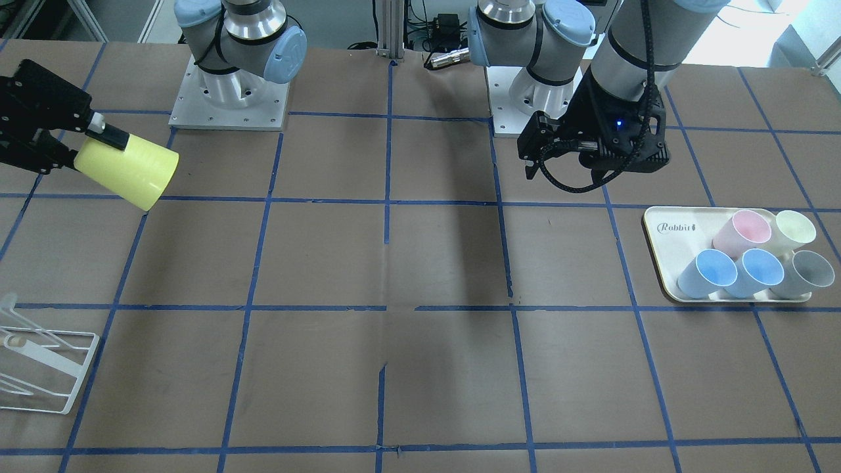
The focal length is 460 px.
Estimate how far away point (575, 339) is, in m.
0.841
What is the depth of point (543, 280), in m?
0.899
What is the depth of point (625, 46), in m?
0.413
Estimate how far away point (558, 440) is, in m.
0.751
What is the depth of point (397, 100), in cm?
111.7
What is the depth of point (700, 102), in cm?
116.2
